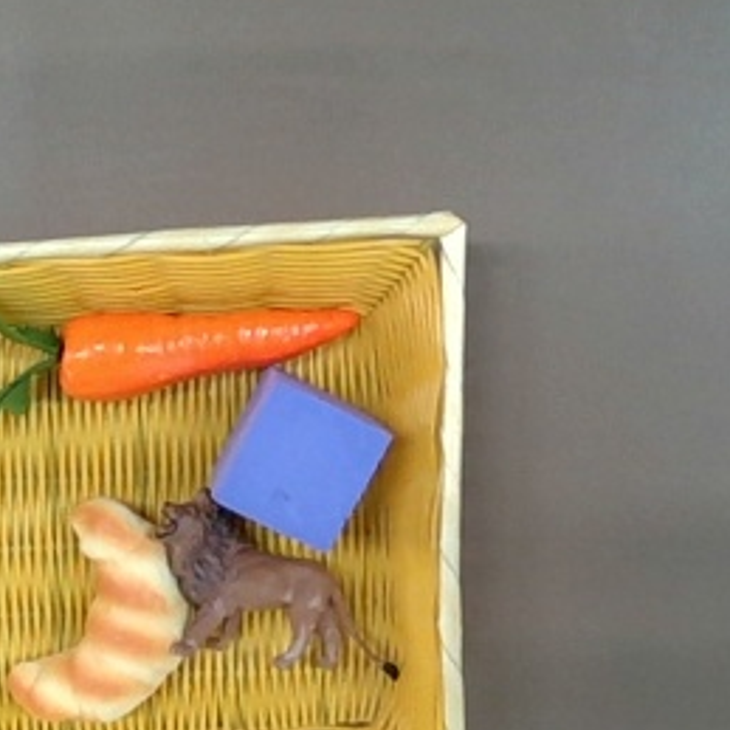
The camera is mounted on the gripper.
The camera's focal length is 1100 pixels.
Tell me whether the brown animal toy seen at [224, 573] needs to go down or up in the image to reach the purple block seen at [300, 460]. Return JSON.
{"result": "up"}
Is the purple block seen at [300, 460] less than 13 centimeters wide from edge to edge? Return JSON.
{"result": true}
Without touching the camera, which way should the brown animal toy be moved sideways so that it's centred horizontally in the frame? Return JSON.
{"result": "right"}
